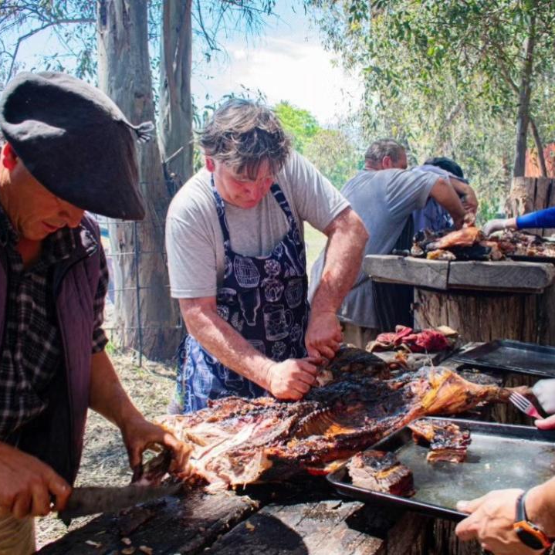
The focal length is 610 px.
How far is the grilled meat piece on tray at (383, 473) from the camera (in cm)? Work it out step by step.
Opposite edges: (345, 467), (413, 477)
Real size: about 23.4 cm
Apparent size = sqrt((413 - 345)^2 + (477 - 467)^2) = 69 px
Depth = focal length * real size / apparent size = 610 * 23.4 / 69 = 206.9 cm
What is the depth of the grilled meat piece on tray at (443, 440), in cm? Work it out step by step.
Opposite edges: (407, 428), (470, 434)
Real size: about 24.7 cm
Apparent size = sqrt((470 - 407)^2 + (434 - 428)^2) = 63 px
Depth = focal length * real size / apparent size = 610 * 24.7 / 63 = 239.2 cm
